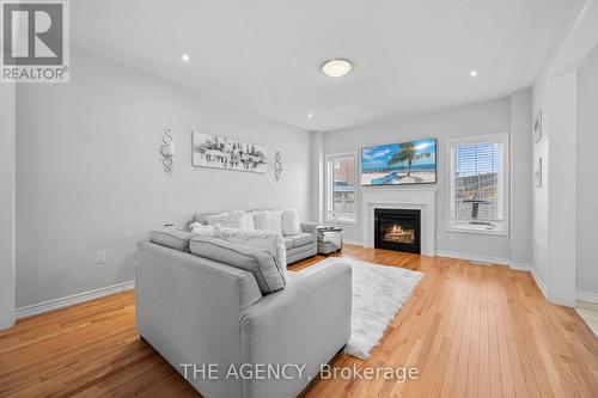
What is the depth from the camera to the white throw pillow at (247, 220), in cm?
389.7
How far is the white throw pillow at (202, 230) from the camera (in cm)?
191.3
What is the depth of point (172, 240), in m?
1.827
